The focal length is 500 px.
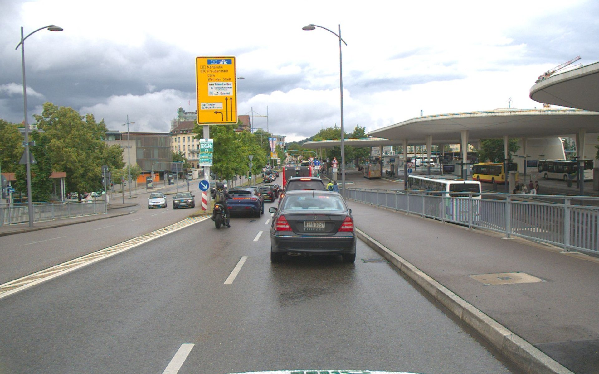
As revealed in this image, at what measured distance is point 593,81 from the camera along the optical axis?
703 inches

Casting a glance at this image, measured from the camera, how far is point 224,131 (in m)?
38.5

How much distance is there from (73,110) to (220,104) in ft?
139

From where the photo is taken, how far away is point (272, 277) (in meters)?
8.66

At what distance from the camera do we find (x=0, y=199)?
935 inches

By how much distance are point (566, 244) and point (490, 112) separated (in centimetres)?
2902

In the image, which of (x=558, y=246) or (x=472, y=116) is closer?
(x=558, y=246)

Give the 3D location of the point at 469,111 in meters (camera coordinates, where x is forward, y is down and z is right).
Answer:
(37.42, -5.15, 12.22)

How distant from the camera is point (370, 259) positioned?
10367mm

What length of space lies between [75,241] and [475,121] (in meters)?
30.9

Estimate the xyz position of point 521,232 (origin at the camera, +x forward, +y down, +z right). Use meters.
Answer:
(11.17, 1.03, 4.82)

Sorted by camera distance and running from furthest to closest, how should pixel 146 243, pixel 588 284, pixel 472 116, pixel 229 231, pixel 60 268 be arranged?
pixel 472 116, pixel 229 231, pixel 146 243, pixel 60 268, pixel 588 284

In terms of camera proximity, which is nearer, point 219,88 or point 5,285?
point 5,285

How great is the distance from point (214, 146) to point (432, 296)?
33487 millimetres

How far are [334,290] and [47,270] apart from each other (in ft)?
18.8

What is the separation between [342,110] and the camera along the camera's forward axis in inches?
938

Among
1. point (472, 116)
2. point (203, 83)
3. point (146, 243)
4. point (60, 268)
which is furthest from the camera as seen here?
point (472, 116)

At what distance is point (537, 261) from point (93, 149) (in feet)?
194

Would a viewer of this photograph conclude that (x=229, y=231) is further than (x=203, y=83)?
No

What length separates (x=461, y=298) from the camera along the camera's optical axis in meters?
6.26

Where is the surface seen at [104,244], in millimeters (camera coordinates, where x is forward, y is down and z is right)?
(14113, 1625, -5585)

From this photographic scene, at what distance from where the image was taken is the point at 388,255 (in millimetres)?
10625

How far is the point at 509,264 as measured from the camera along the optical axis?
27.2 ft
